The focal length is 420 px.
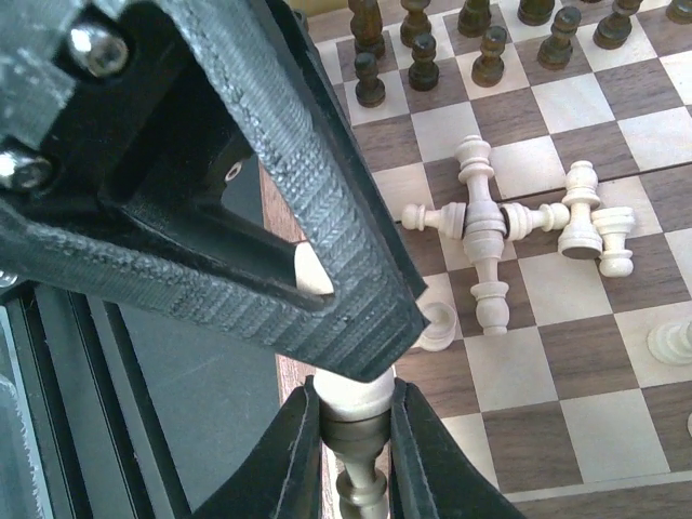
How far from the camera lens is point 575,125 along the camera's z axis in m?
0.200

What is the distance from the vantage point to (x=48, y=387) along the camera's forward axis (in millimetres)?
228

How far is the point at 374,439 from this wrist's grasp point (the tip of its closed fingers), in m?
0.013

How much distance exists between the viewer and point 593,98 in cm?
20.3

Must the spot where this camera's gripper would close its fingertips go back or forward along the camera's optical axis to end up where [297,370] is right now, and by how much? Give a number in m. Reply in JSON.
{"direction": "forward", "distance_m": 0.091}

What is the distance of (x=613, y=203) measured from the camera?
0.606 feet

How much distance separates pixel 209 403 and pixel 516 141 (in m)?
0.199

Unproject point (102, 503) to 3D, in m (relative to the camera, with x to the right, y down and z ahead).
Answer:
(-0.116, 0.118, 0.203)

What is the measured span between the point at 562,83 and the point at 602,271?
0.326 feet

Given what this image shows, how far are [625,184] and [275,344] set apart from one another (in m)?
0.188

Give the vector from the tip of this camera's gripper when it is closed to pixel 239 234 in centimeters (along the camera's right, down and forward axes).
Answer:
(-2.7, -4.0, 0.6)

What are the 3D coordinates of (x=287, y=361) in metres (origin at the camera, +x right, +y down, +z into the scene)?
(-0.024, 0.045, 0.188)

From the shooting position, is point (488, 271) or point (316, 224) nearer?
point (316, 224)

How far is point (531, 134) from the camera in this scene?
202 mm

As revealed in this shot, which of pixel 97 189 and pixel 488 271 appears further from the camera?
pixel 488 271

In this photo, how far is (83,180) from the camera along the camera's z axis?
0.228 feet

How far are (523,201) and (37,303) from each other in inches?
10.76

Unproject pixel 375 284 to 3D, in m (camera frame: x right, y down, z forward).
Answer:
(0.005, 0.004, 0.064)

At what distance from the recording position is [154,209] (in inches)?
3.83

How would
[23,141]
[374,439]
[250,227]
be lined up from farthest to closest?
[250,227] > [374,439] > [23,141]

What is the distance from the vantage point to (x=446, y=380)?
17.4 cm

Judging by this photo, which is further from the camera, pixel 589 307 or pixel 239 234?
pixel 589 307

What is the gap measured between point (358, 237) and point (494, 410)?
137 millimetres

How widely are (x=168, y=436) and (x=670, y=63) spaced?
30.6 cm

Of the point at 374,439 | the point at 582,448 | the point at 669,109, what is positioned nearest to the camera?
the point at 374,439

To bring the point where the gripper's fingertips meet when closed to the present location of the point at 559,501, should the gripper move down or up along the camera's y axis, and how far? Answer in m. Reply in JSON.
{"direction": "down", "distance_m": 0.056}

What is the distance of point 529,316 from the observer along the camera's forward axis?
0.177 meters
